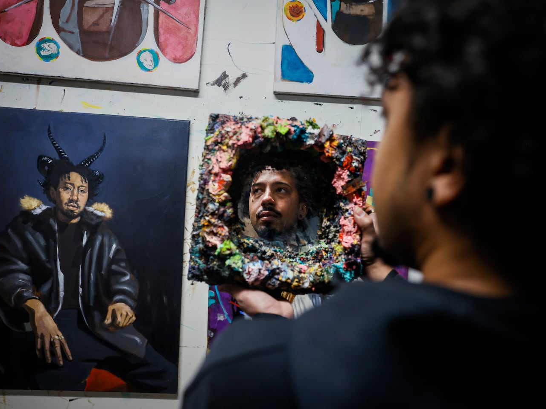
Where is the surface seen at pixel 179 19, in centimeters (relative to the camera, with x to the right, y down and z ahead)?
(-35, -68, 152)

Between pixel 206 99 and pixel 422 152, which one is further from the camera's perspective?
pixel 206 99

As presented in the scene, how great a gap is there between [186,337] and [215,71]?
97 centimetres

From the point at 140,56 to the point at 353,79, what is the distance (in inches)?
31.2

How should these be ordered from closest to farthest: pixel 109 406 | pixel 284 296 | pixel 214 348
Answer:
pixel 214 348
pixel 284 296
pixel 109 406

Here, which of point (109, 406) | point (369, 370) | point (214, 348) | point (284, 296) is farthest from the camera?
point (109, 406)

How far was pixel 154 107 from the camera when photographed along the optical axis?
151cm

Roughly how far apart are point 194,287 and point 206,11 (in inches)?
40.4

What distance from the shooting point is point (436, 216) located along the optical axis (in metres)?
0.36

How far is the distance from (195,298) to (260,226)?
0.46 metres

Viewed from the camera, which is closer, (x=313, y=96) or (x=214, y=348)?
(x=214, y=348)

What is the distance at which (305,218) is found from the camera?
1177 mm

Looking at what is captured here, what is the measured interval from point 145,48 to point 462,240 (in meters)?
1.45

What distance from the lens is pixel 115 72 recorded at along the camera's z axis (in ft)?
4.91

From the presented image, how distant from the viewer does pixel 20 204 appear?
146cm

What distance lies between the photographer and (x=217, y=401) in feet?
1.14

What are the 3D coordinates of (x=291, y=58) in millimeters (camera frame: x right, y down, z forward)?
(69, -547, 1532)

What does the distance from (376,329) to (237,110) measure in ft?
4.33

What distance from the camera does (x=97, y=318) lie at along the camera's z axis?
1.44m

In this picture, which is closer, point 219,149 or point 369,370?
point 369,370

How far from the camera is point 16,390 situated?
144 cm

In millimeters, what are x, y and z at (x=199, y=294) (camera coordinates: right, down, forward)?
(-262, 320, 1473)

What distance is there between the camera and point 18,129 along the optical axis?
148 cm
